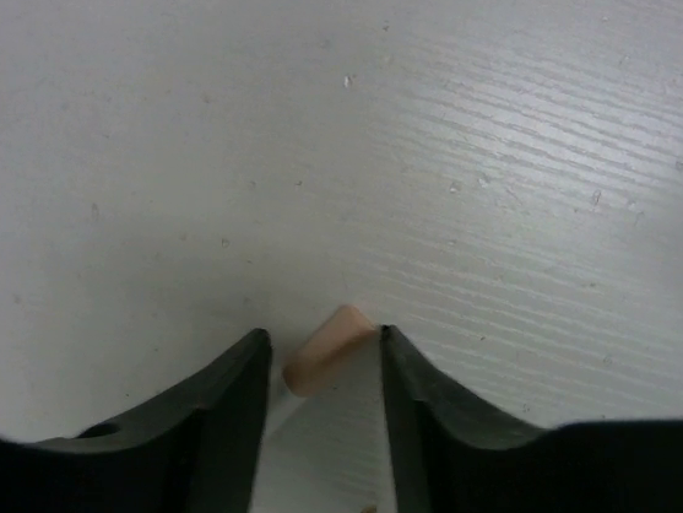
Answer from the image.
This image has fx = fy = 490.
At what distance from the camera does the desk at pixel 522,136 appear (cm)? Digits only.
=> 14.4
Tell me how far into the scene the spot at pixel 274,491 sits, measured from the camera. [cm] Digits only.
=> 15.6
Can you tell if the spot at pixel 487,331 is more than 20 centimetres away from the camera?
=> no
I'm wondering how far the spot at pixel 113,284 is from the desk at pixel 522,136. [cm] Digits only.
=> 13.5
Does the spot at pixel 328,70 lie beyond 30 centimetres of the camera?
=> no
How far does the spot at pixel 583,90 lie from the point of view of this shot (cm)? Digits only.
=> 14.2
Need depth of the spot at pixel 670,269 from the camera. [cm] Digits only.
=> 14.3
